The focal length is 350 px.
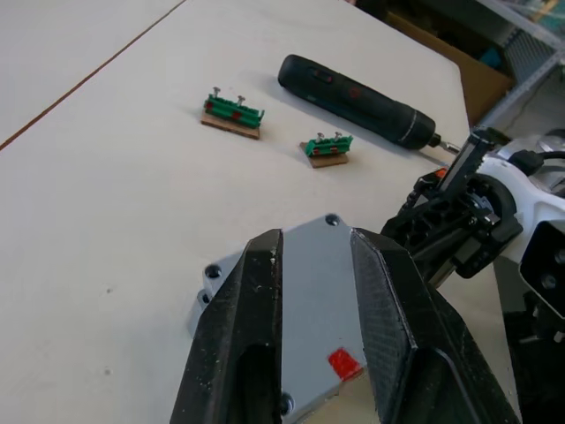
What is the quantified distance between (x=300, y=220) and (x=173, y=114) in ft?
0.43

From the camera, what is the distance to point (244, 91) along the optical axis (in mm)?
324

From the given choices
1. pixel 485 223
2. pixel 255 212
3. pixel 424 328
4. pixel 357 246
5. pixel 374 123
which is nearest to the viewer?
pixel 424 328

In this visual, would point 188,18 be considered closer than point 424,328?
No

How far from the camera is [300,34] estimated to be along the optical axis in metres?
0.43

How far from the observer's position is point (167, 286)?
197mm

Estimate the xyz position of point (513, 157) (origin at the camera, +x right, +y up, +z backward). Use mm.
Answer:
(133, 31, -200)

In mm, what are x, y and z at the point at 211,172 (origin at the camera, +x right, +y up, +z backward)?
(-54, 28, -256)

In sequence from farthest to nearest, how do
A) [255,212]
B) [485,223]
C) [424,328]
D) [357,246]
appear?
1. [255,212]
2. [485,223]
3. [357,246]
4. [424,328]

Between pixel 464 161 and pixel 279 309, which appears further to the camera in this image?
pixel 464 161

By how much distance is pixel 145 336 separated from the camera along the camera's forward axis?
0.18m

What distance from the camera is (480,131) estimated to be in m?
0.18

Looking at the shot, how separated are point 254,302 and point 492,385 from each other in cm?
4.2

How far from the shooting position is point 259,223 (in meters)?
0.25

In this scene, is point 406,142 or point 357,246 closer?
point 357,246

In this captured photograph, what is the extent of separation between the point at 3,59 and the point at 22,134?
0.07 meters

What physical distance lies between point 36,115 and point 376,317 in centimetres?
25.2

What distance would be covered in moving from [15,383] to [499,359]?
310 mm

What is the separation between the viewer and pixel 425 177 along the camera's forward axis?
20.9cm

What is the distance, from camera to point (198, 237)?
222mm

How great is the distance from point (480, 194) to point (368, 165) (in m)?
0.15

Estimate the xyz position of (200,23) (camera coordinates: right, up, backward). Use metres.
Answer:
(-0.087, 0.196, -0.359)

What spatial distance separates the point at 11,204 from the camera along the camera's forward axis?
189mm
